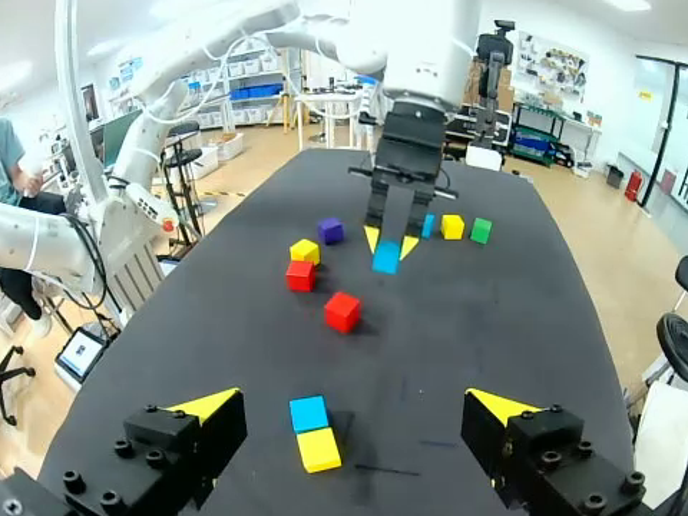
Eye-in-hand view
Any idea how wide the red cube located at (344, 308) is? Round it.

4 centimetres.

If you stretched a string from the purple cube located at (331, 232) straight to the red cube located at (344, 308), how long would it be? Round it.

17 centimetres.

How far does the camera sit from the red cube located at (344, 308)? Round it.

34 centimetres.

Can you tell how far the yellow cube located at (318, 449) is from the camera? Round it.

22 centimetres.

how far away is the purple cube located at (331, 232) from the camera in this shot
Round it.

47 centimetres.

